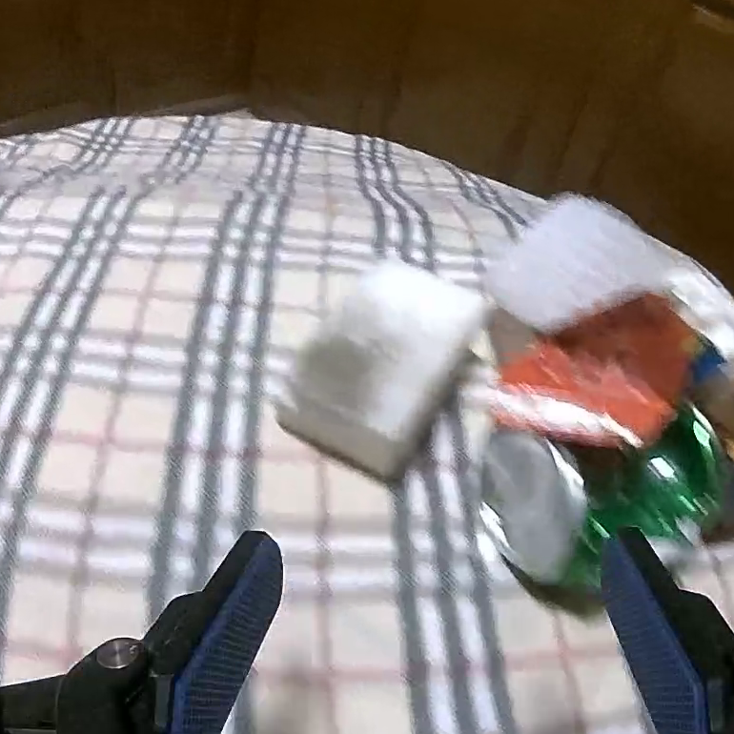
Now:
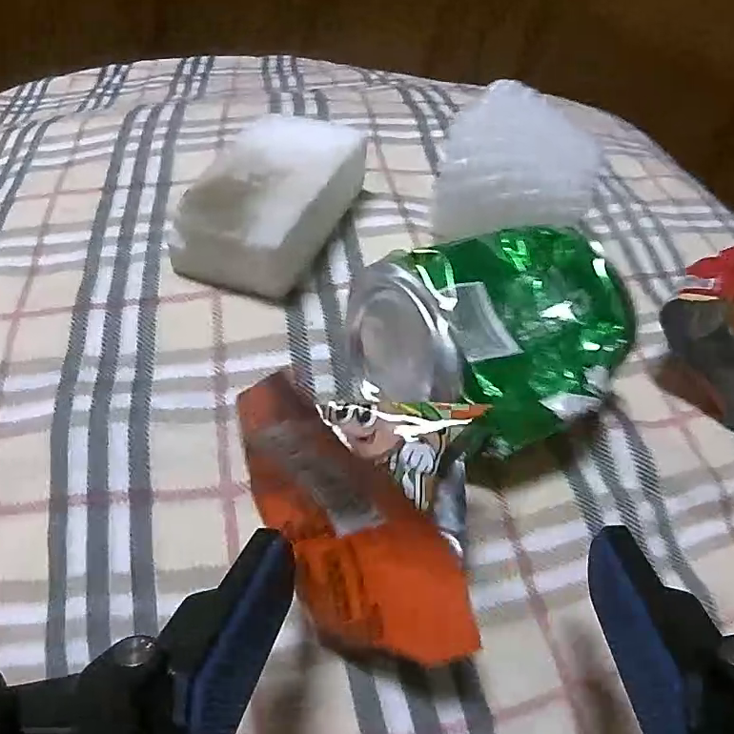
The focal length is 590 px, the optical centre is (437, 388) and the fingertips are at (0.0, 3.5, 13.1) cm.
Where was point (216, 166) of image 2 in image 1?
[325, 307]
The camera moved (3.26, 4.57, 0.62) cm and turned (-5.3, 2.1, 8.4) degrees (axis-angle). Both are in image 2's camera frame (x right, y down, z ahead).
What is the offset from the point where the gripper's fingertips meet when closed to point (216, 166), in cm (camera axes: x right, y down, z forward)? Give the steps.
In image 1: (325, 307)
Lens distortion: too large to triangulate
Depth by eye ~ 19.8 cm
Right of the camera ~ -8.2 cm
Down from the camera ~ -8.3 cm
Offset = (right, down, depth) - fingertips = (-8.2, -8.3, 19.8) - (0.0, 3.5, 13.1) = (-8.2, -11.8, 6.7) cm
Between the fingers? no
